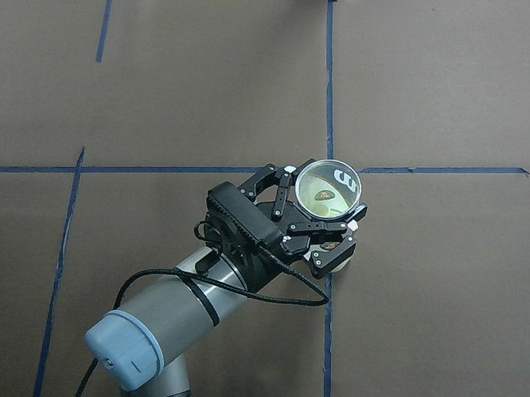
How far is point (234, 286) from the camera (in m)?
0.573
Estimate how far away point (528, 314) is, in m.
0.819
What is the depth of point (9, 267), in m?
0.838
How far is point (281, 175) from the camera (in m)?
0.663
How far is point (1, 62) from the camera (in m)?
0.971
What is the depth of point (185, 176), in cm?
89.1
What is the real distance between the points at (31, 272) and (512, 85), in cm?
82.5
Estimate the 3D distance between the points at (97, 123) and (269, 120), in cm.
28.6
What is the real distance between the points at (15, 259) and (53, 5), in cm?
48.6
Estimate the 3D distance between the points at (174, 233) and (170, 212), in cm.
3.5
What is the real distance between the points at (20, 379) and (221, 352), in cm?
27.9
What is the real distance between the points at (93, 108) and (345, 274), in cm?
51.0
